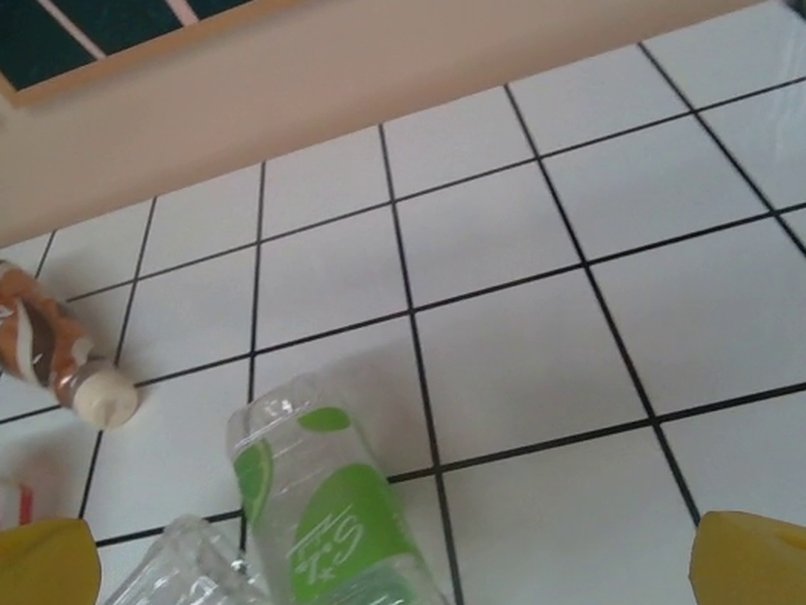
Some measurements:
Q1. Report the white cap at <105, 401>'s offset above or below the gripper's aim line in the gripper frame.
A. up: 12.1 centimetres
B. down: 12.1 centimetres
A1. B

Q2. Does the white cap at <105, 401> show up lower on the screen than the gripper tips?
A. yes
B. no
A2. B

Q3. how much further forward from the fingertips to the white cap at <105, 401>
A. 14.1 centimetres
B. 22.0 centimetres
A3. B

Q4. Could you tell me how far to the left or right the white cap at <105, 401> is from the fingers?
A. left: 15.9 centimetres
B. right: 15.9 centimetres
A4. A

